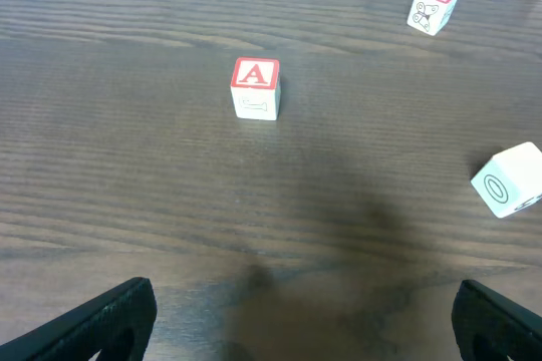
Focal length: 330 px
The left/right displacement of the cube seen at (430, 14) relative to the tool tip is 11.2 centimeters right.
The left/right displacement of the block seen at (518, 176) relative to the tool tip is 12.4 centimeters right.
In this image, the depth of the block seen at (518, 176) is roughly 18.3 centimeters.
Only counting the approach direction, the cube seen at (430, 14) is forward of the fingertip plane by 24.6 centimeters.
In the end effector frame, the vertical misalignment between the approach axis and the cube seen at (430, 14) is 7.9 centimeters up.
